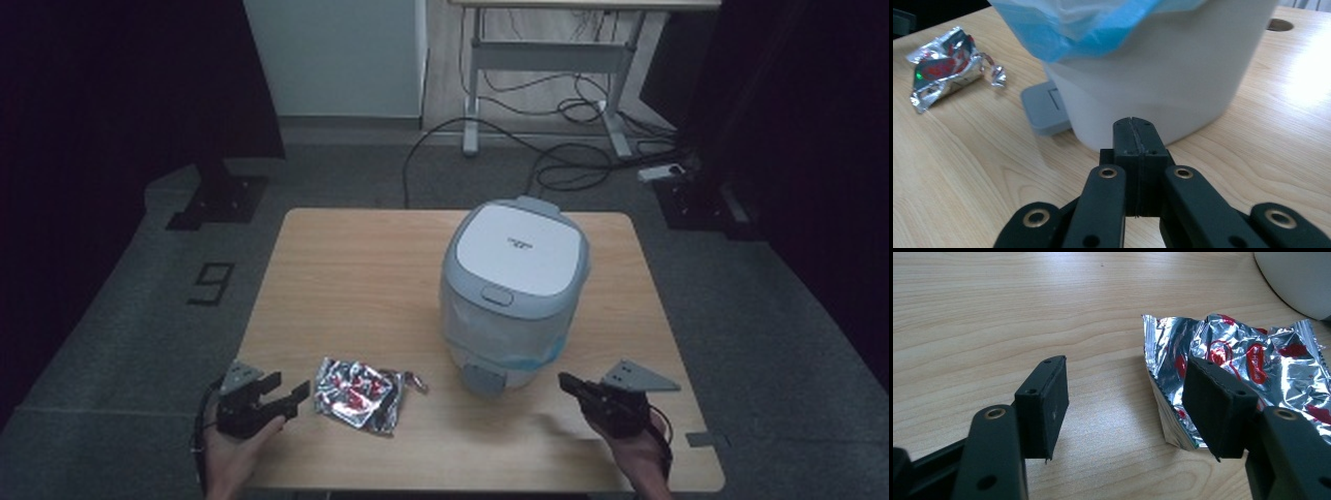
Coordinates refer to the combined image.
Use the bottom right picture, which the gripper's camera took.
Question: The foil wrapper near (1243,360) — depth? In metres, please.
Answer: 0.173 m

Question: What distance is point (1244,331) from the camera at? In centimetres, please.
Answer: 17.2 cm

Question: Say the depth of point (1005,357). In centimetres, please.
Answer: 15.3 cm

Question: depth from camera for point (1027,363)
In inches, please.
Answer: 6.0 in

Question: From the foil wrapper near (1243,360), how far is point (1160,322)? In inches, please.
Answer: 3.1 in

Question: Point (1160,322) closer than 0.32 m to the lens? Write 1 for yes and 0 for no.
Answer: 1

